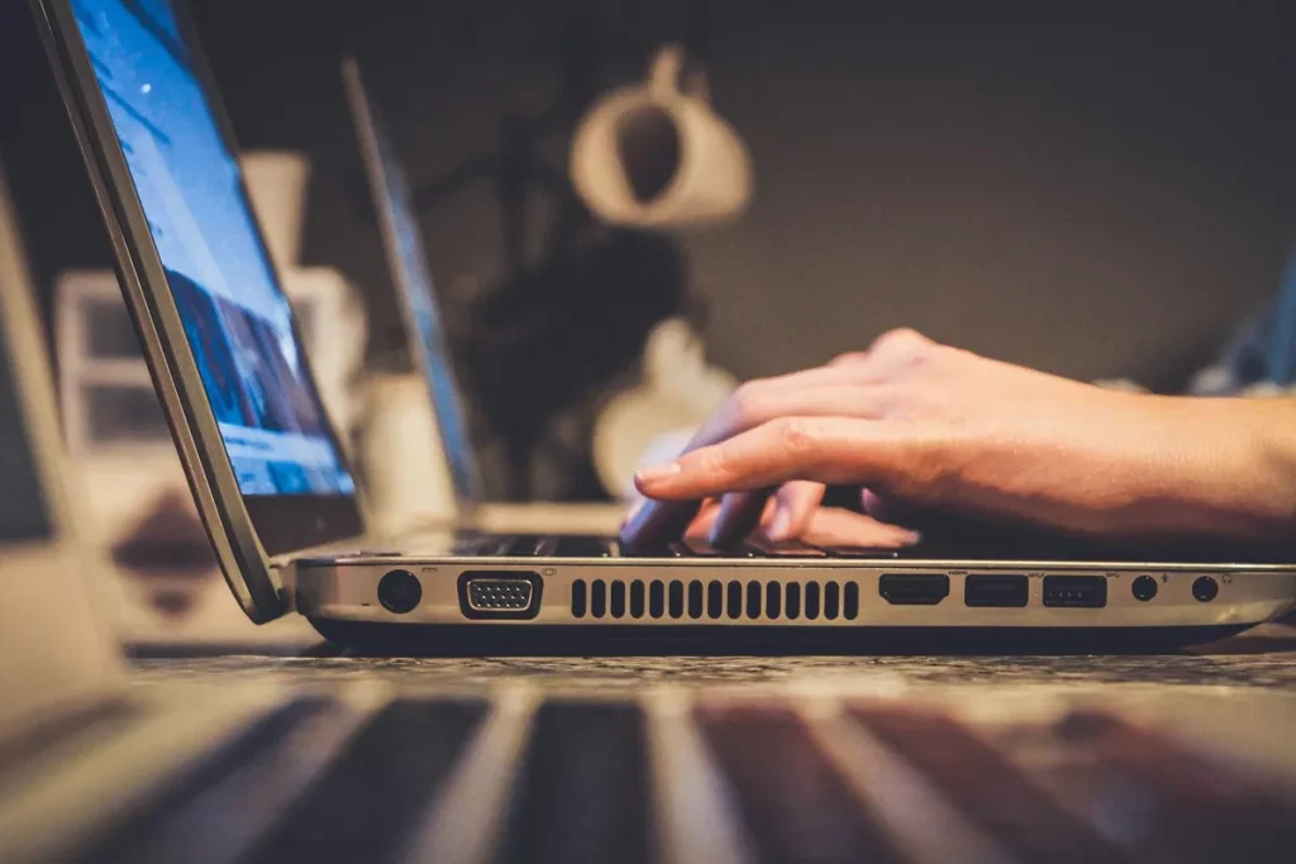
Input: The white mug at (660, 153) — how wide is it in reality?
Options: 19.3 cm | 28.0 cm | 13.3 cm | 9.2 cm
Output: 9.2 cm
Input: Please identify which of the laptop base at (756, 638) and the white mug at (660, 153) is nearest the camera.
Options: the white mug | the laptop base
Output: the laptop base
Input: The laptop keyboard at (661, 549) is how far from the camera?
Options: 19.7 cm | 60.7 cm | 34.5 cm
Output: 34.5 cm
